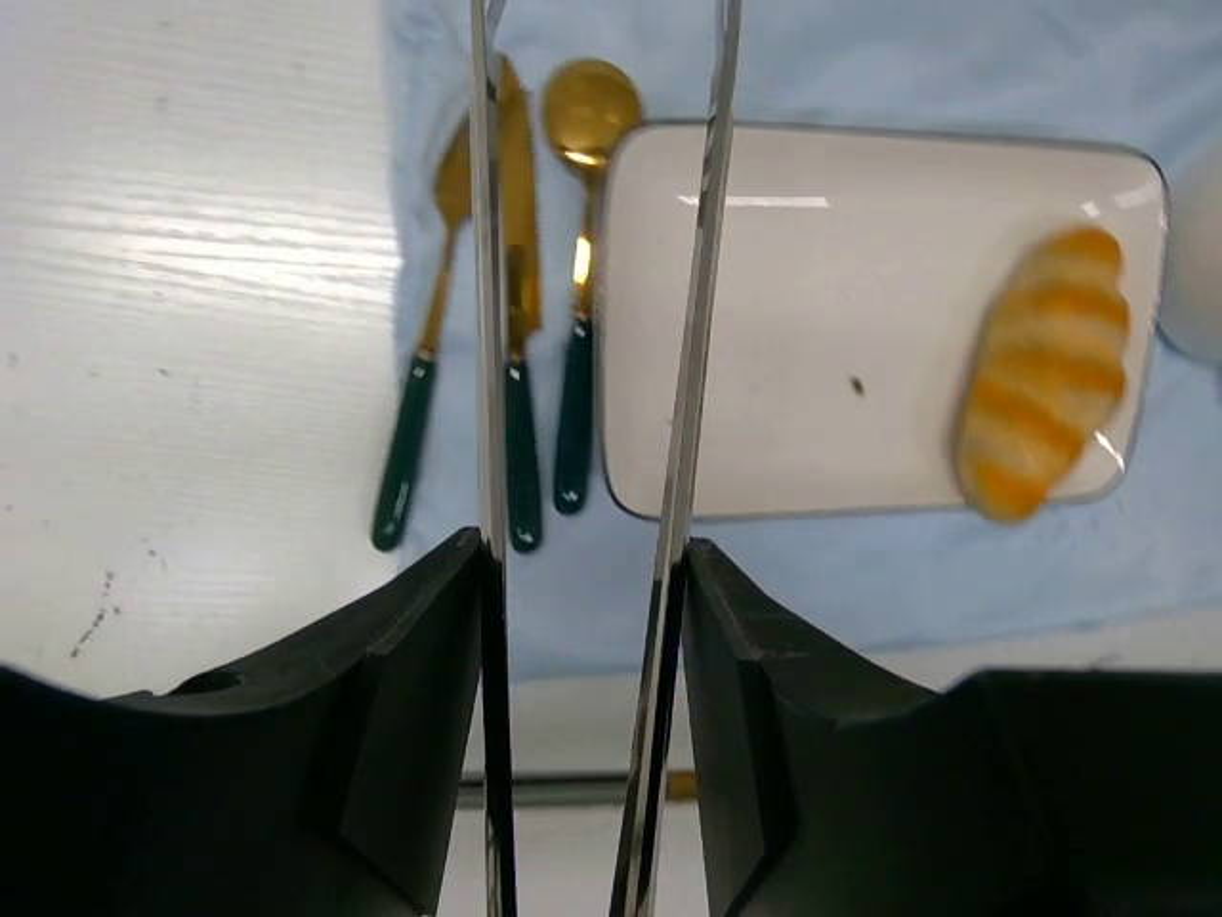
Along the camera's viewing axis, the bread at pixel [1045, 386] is 30.3 centimetres out.
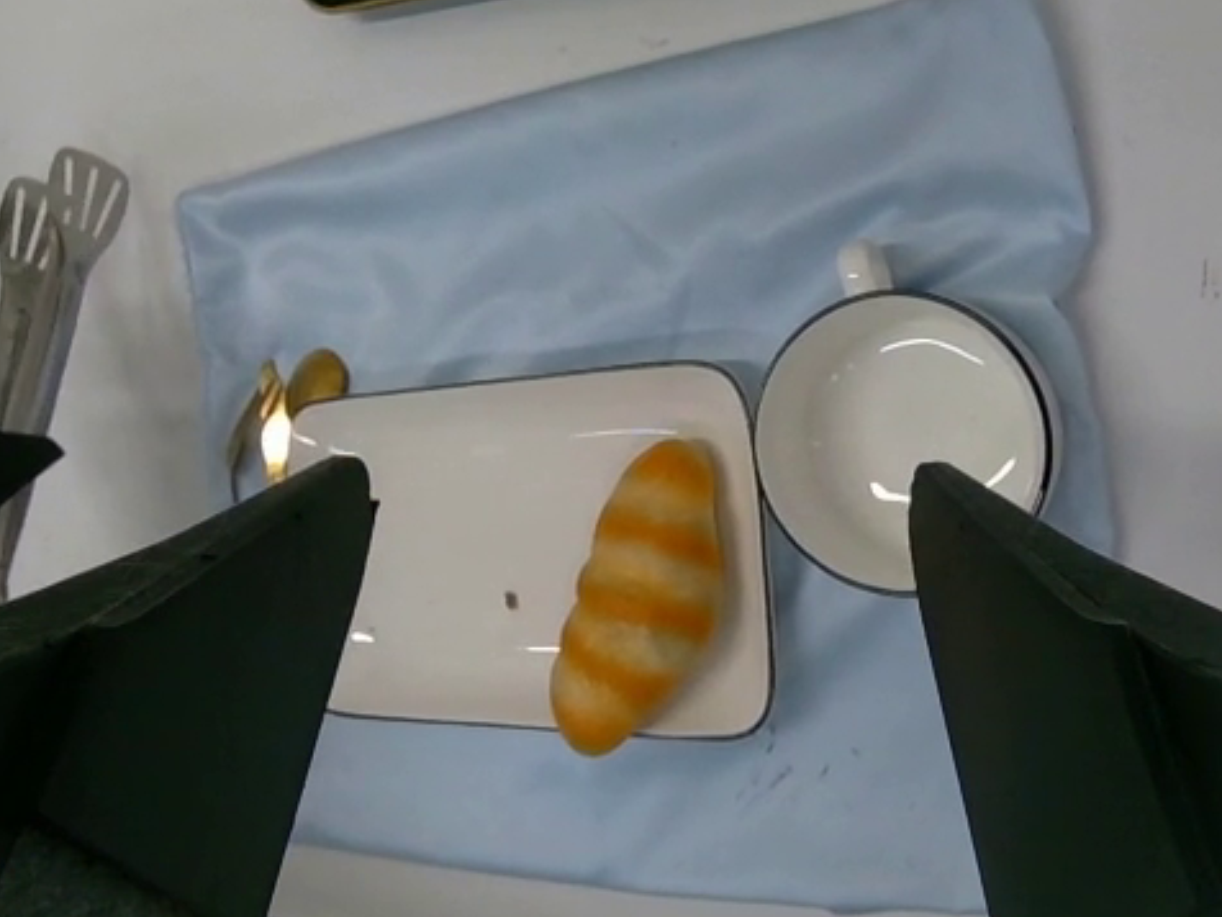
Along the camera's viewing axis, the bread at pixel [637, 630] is 39.2 centimetres out.
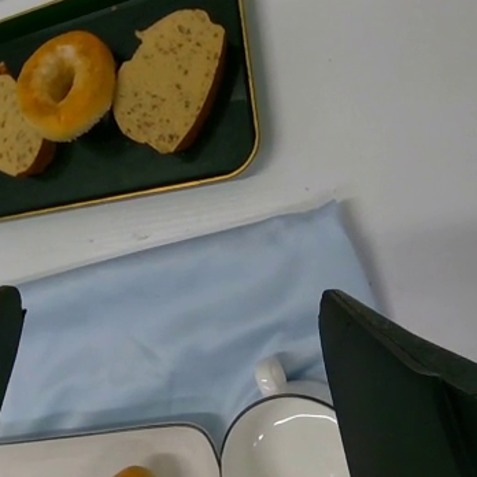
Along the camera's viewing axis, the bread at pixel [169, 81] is 41.0 centimetres out.
